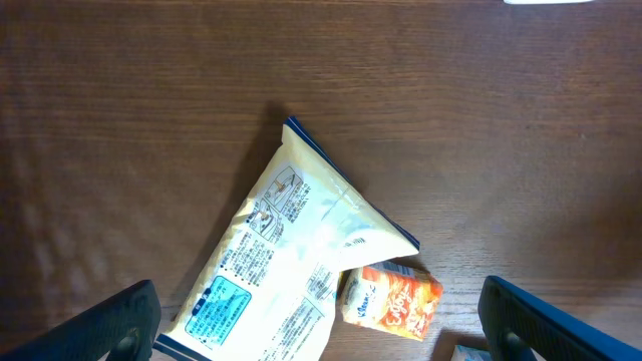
the spot at 200,312 camera distance - 268 millimetres
distance from the spot at 209,121 to the spot at 300,282 - 146 millimetres
depth reading for the spot at 127,39 - 244 millimetres
the spot at 300,282 z-depth - 255 millimetres
estimated 3D distance, the spot at 299,22 to the spot at 39,287 - 311 millimetres
range to the spot at 86,305 - 283 millimetres
lens-to-spot at 209,121 distance - 259 millimetres
